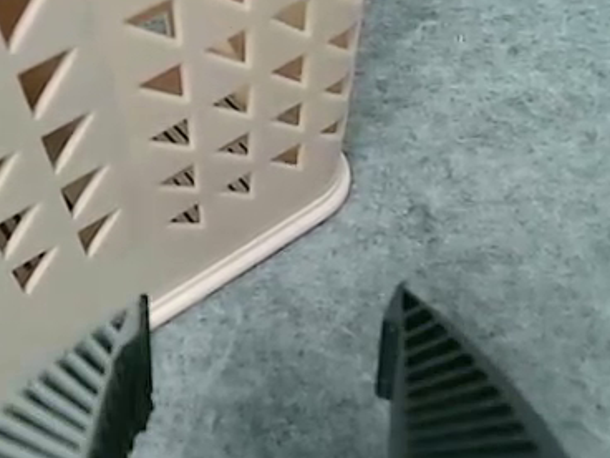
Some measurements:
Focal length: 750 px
As seen in the photo, which lies farther from the camera: point column 340, row 118 or the basket wall seen at column 35, row 72?

point column 340, row 118

Point column 83, row 4 or point column 295, row 193, farther from camera?

point column 295, row 193

camera to point column 521, row 253 distance pls
Use mm.

203 mm

